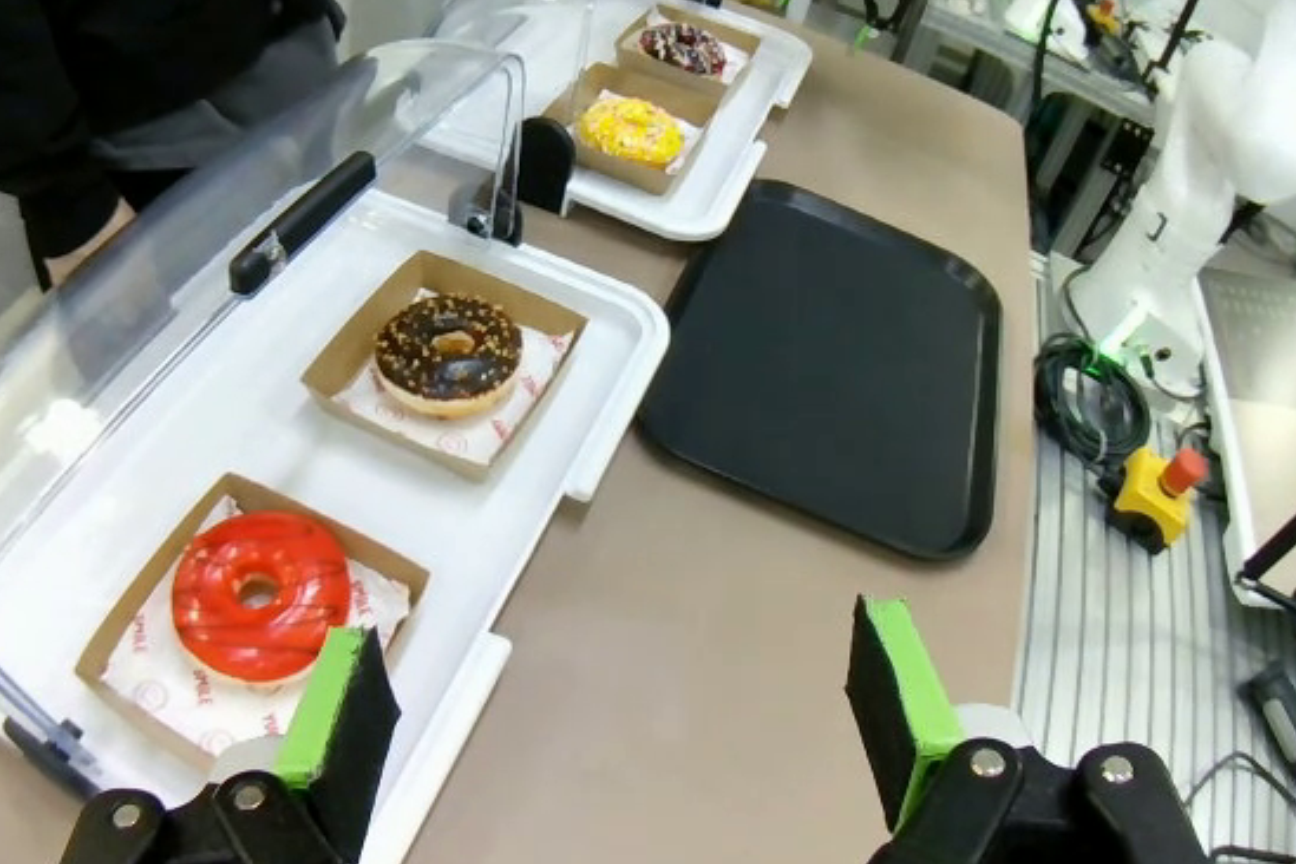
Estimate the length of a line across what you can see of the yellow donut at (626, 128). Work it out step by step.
Real size ≈ 9.1 cm
Opposite edges: (580, 116), (681, 141)
Size in the image = sqrt((681 - 580)^2 + (141 - 116)^2) = 104 px
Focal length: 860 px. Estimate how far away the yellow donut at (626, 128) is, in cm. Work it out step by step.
Depth = focal length * real size / size in the image = 860 * 9.1 / 104 = 75.2 cm
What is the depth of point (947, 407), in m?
0.61
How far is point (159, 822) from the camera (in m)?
0.09
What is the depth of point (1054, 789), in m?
0.10
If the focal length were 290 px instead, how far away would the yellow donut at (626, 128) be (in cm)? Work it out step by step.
Depth = focal length * real size / size in the image = 290 * 9.1 / 104 = 25.4 cm
